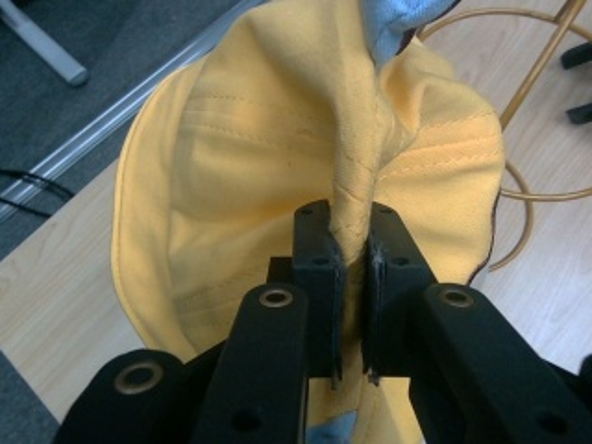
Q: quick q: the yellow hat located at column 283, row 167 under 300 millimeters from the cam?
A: Yes
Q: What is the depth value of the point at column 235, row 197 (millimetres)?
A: 147 millimeters
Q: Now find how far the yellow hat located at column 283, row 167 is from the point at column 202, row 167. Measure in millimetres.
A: 32 millimeters
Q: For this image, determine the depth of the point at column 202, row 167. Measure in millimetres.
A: 150 millimeters
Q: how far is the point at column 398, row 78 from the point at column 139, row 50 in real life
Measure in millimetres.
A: 1446 millimeters
